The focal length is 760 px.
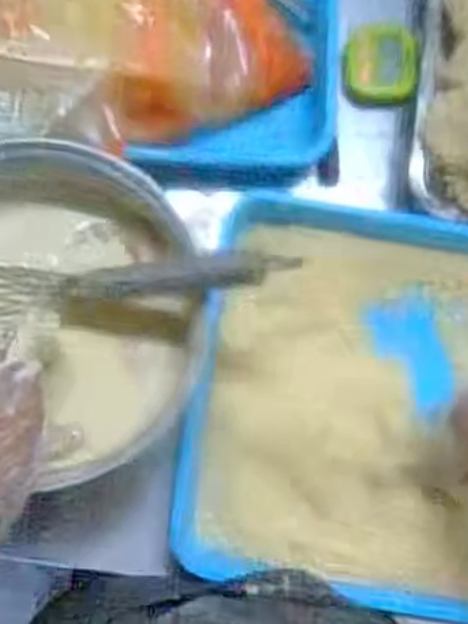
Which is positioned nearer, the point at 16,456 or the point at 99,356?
the point at 16,456

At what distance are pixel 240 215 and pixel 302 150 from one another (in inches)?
3.83

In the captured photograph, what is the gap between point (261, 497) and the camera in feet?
1.981

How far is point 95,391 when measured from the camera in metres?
0.554

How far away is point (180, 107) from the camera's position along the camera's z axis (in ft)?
2.043

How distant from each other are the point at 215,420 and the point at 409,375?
164 millimetres

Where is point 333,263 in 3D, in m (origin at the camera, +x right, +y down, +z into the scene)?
(0.081, -0.040, 0.626)

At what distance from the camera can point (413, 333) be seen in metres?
0.637

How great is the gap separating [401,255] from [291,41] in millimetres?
202

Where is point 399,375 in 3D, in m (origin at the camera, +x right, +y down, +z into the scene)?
(0.134, 0.052, 0.615)

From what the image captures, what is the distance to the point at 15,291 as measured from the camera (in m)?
0.539

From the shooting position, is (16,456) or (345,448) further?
(345,448)

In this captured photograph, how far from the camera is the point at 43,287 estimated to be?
1.764 ft

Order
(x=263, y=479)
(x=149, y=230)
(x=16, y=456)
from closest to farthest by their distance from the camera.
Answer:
1. (x=16, y=456)
2. (x=149, y=230)
3. (x=263, y=479)

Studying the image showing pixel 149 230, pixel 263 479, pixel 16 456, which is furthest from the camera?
pixel 263 479

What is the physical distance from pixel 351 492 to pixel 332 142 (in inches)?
11.53

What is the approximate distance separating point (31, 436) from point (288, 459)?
0.236 meters

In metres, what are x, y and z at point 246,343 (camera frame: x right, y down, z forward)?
(0.010, 0.026, 0.619)

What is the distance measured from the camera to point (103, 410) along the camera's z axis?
21.90 inches

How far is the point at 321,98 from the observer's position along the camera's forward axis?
0.655m

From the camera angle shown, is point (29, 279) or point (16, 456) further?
point (29, 279)

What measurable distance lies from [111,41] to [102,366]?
25.5cm

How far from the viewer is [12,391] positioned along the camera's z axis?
1.462 ft
